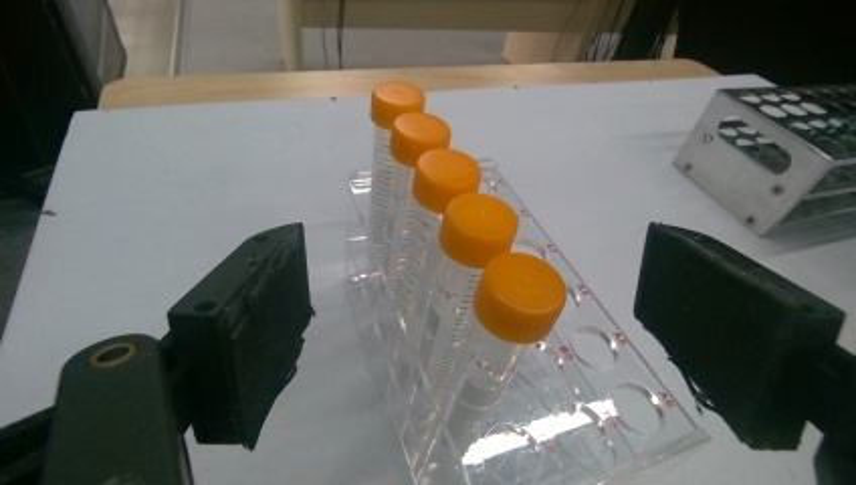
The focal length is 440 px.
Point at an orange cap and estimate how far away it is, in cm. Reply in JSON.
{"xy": [521, 292], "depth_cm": 10.3}
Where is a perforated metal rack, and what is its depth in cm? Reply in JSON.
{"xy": [768, 152], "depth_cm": 33.4}
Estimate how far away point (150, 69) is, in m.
1.79
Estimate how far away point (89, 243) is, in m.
0.25
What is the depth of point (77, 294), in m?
0.22
